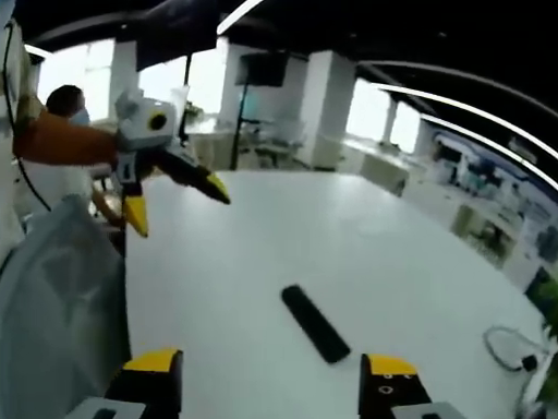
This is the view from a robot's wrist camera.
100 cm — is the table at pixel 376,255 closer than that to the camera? Yep
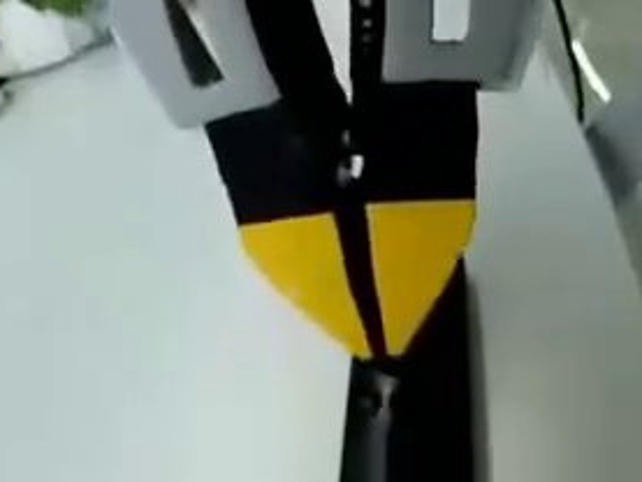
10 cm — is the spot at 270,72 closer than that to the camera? Yep
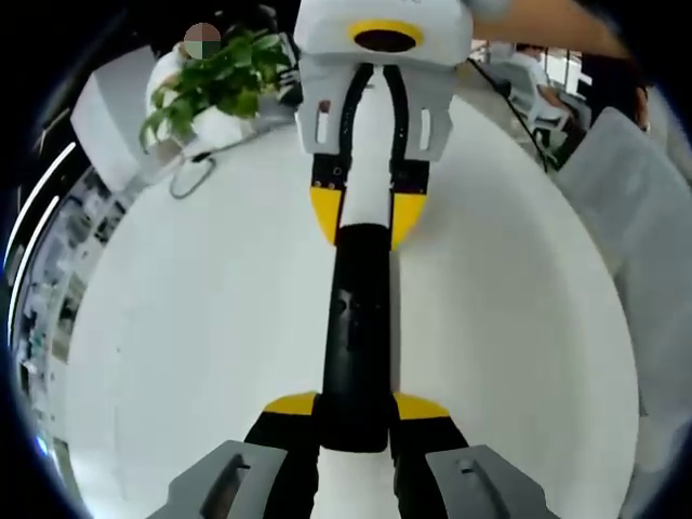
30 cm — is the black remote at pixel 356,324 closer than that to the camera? Yep
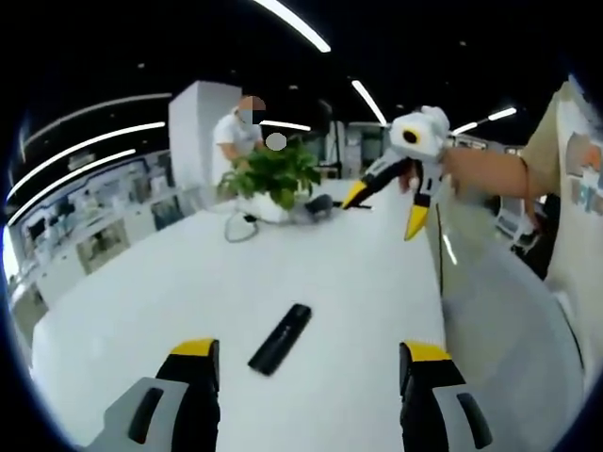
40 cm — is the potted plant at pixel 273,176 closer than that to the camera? Nope
